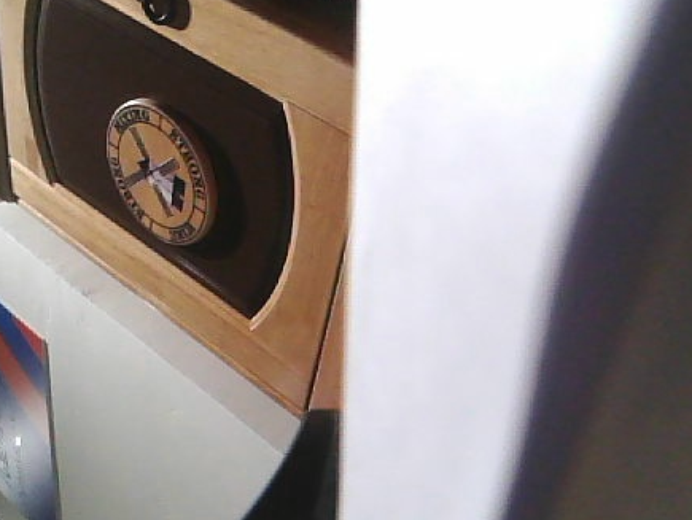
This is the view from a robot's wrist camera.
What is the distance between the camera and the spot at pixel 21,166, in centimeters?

About 112.0 cm.

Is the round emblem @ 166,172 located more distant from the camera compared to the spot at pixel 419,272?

Yes.

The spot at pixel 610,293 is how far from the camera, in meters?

About 0.114 m.

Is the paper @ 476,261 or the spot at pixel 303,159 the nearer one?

The paper @ 476,261.

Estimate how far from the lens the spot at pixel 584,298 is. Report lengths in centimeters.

About 6.9 cm.

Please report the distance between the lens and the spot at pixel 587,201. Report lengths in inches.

About 2.1 in.

